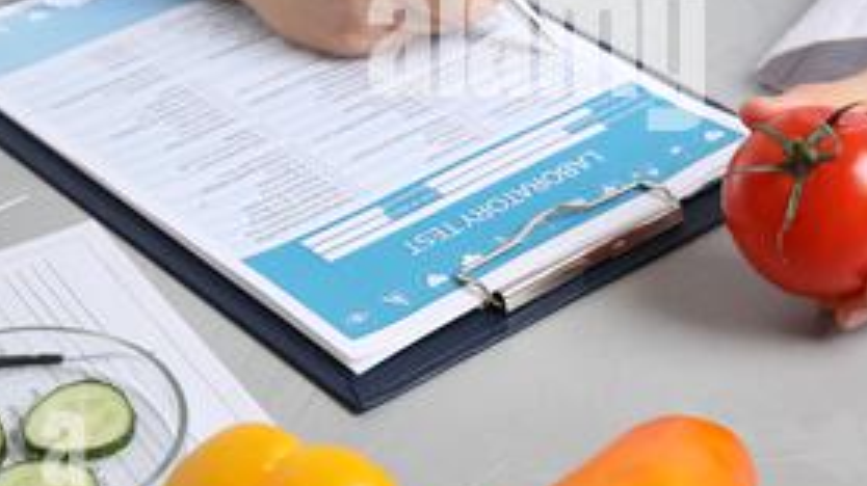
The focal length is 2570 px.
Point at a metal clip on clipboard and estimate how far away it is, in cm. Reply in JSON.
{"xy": [581, 260], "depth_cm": 105.3}
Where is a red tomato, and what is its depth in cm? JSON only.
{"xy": [818, 200], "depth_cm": 100.3}
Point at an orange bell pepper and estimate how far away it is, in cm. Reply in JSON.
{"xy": [279, 481], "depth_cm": 81.6}
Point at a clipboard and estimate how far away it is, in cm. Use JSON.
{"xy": [272, 325], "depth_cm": 102.1}
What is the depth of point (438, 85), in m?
1.182
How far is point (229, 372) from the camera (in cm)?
99.9
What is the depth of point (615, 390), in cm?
99.5
